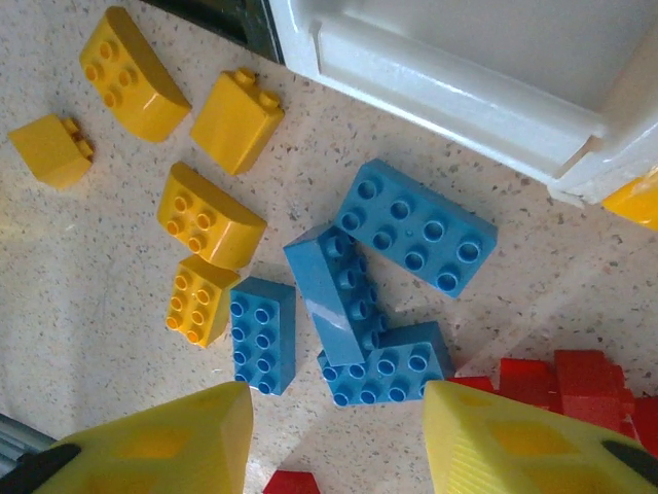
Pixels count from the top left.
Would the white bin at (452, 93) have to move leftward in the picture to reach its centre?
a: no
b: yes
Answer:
b
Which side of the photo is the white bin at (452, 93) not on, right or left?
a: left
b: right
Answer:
a
